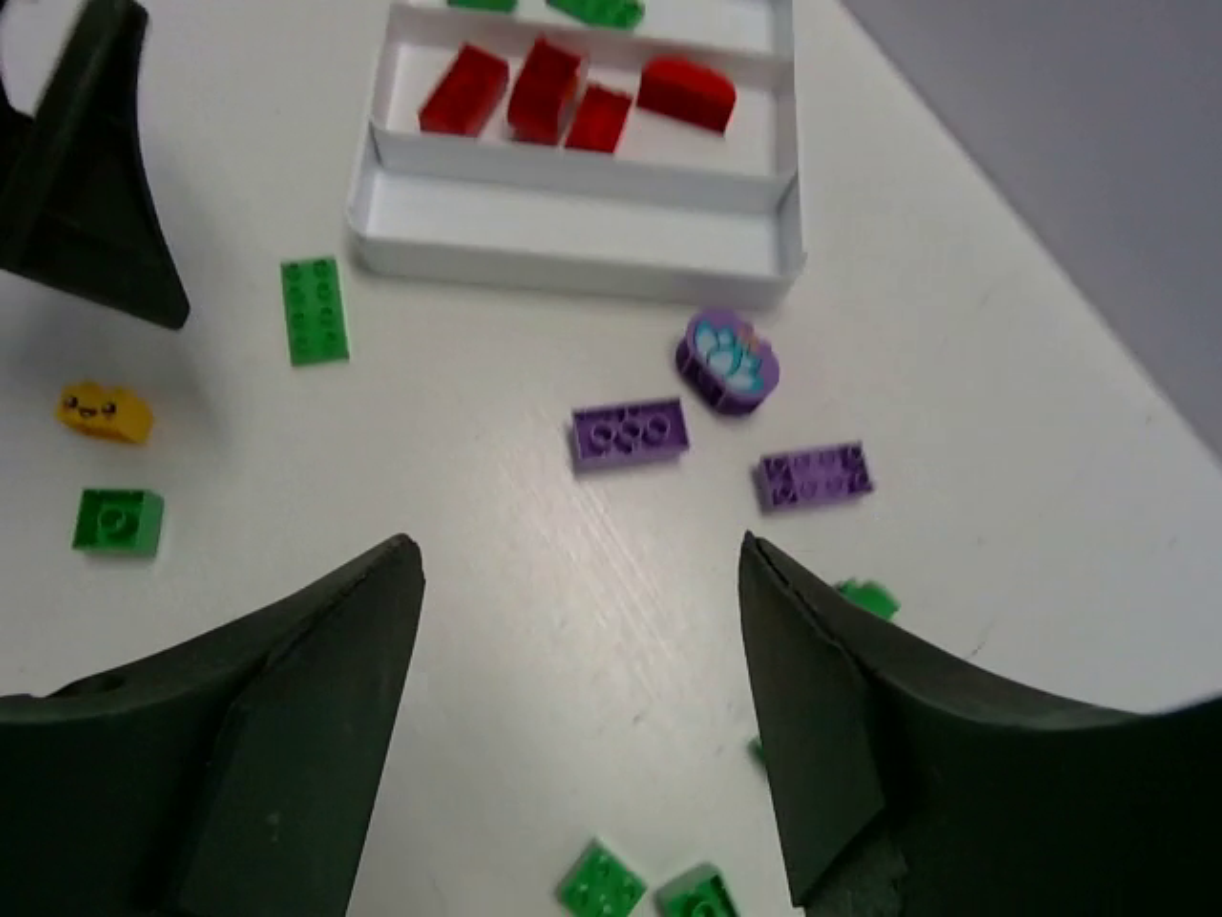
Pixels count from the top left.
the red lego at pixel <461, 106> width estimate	3.6 centimeters
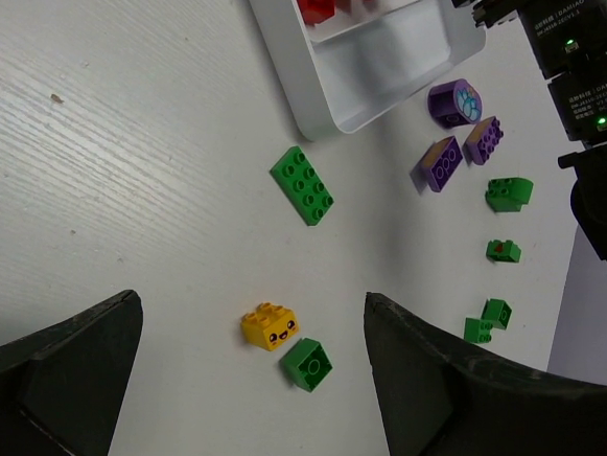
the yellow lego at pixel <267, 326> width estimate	4.3 centimeters
